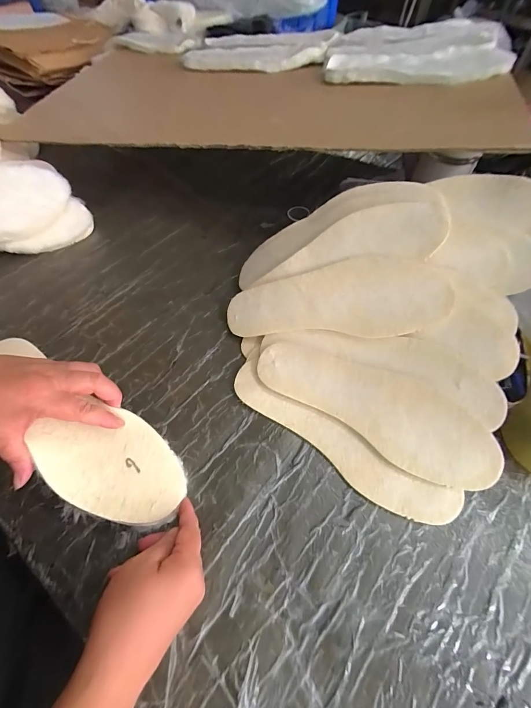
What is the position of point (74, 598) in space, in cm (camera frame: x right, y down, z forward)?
(-17.4, 22.3, 29.7)

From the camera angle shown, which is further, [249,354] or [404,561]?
[249,354]

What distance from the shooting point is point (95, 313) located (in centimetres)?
47.9

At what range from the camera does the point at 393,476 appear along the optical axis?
34.4 cm

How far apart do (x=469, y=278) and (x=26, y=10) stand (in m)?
1.342

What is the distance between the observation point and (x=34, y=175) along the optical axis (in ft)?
1.670

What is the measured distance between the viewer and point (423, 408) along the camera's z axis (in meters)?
0.353

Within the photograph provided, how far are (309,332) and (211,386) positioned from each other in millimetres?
144

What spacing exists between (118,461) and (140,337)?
188 mm

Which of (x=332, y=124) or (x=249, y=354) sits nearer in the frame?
(x=249, y=354)

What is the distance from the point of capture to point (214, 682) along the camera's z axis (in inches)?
10.54

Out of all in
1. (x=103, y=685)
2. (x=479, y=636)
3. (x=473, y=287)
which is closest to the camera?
(x=103, y=685)

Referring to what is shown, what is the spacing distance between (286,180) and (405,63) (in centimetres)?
25.5

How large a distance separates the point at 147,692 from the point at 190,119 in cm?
97.4

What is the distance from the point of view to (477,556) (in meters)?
0.318

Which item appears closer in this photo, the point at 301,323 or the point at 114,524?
the point at 114,524

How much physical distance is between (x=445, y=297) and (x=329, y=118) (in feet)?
1.645

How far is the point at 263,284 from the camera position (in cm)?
43.4

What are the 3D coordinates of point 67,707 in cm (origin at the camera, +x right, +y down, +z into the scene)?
(-12.1, 21.6, 19.9)

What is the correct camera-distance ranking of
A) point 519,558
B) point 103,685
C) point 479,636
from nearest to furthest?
point 103,685, point 479,636, point 519,558

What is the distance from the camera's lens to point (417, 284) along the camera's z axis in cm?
37.0

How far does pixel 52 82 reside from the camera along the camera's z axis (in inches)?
29.55

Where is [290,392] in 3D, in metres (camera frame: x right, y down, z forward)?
(0.030, 0.046, 0.391)
